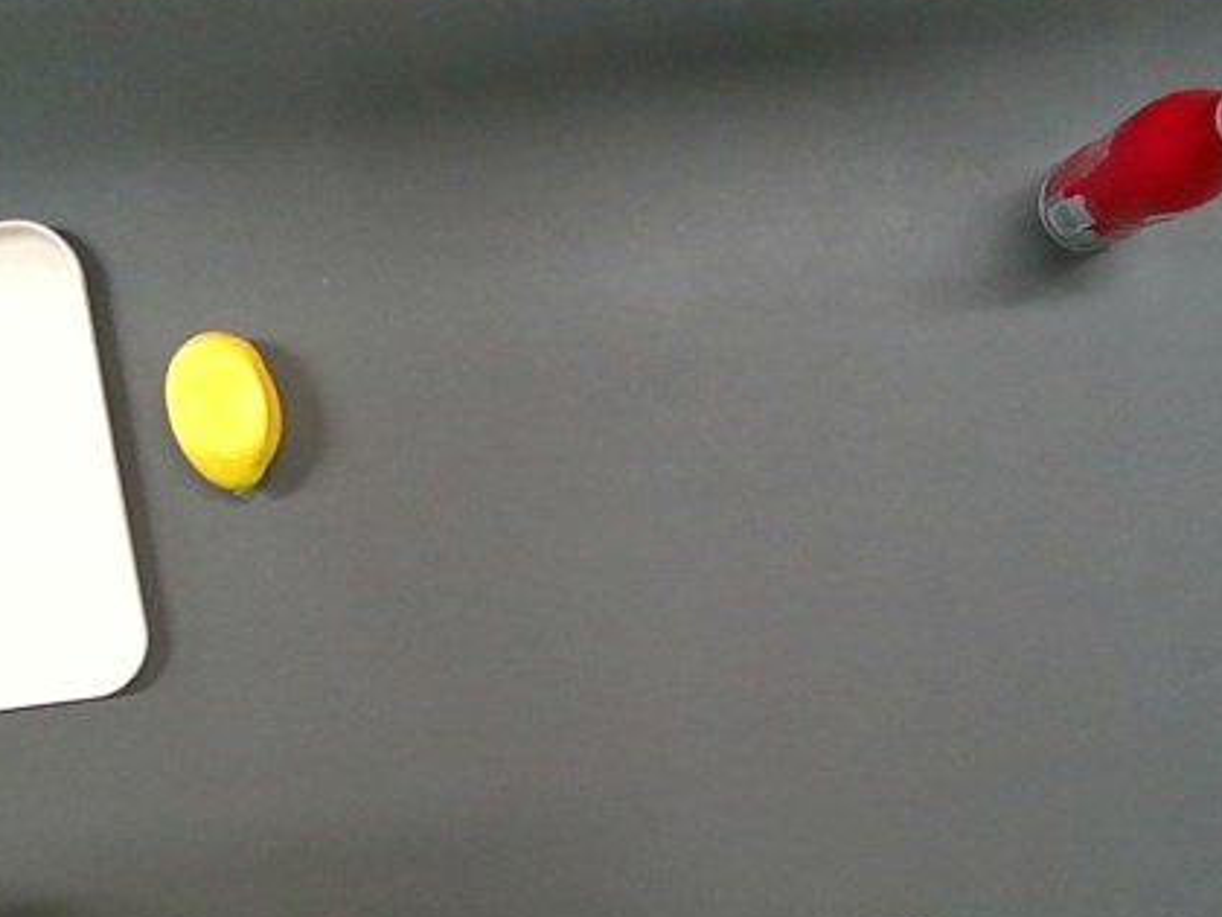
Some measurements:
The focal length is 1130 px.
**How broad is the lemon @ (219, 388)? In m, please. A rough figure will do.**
0.06 m

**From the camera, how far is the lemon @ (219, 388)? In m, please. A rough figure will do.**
0.59 m

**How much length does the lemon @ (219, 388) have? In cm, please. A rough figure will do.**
8 cm

